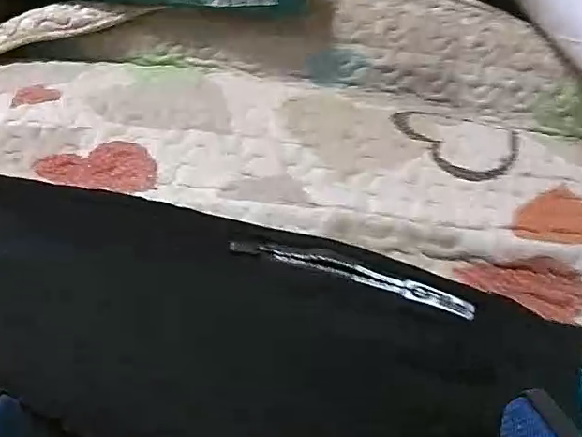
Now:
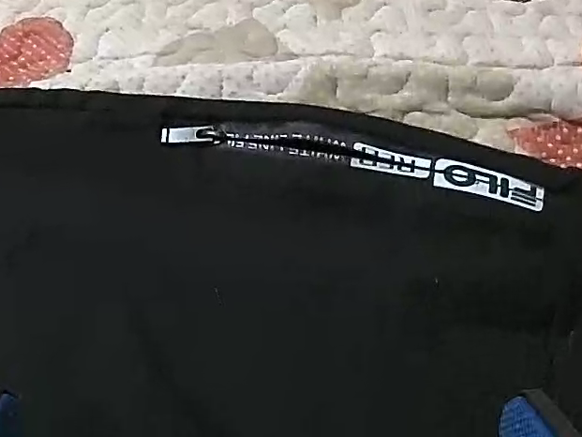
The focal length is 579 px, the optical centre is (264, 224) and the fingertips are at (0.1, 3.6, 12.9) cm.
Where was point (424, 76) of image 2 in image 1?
[401, 229]
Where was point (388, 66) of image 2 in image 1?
[379, 219]
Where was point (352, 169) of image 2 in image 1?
[352, 283]
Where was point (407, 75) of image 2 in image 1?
[390, 227]
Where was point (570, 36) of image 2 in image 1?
[505, 207]
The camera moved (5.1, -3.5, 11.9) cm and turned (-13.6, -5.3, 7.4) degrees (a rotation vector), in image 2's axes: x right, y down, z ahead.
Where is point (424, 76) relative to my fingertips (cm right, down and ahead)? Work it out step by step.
Match in image 1: (401, 229)
Lens distortion: too large to triangulate
Depth ≈ 23.3 cm
Right of the camera ≈ 6.8 cm
Down from the camera ≈ -6.3 cm
Offset = (right, down, depth) − fingertips = (6.8, -6.3, 23.3) − (0.1, 3.6, 12.9) = (6.7, -9.9, 10.4) cm
Between the fingers? no
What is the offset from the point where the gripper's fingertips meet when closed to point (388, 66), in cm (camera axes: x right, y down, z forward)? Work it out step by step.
Match in image 1: (379, 219)
Lens distortion: too large to triangulate
Depth ≈ 23.6 cm
Right of the camera ≈ 5.3 cm
Down from the camera ≈ -6.7 cm
Offset = (right, down, depth) − fingertips = (5.3, -6.7, 23.6) − (0.1, 3.6, 12.9) = (5.2, -10.3, 10.7) cm
Between the fingers? no
